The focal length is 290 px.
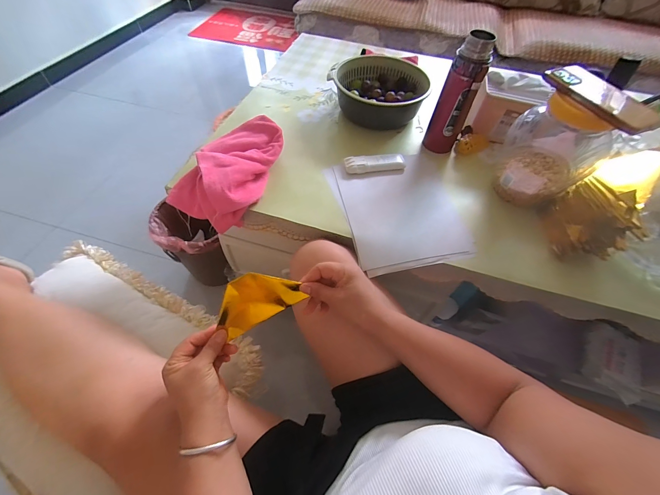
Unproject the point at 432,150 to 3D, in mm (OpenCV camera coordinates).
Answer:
(231, -218, 653)

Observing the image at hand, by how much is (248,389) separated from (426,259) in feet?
1.34

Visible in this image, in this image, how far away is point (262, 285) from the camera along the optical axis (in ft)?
1.33

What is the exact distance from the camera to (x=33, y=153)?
1403 mm

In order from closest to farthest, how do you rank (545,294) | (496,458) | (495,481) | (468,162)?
(495,481) → (496,458) → (545,294) → (468,162)

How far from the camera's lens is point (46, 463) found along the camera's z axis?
1.374ft

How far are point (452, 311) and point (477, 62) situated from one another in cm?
53.4

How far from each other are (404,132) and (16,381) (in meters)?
0.83

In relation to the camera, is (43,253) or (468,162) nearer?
(468,162)

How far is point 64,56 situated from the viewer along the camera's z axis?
6.065 ft

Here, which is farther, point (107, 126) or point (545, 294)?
point (107, 126)

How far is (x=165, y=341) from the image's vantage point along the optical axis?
51.6 centimetres

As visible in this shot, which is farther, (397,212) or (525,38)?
(525,38)

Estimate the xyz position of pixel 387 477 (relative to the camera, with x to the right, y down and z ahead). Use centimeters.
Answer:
(5.1, 20.5, 25.9)

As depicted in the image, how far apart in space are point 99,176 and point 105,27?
1381mm

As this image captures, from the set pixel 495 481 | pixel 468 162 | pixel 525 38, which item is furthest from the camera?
pixel 525 38

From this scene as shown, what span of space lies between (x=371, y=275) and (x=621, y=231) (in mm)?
383

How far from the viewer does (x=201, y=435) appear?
34.6cm

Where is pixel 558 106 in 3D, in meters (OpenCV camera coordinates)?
(0.350, -0.216, 0.444)

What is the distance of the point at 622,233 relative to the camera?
1.448 feet

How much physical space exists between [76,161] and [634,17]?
274.7 cm

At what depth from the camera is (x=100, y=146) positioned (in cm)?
152.8

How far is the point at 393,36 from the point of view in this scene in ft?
4.23
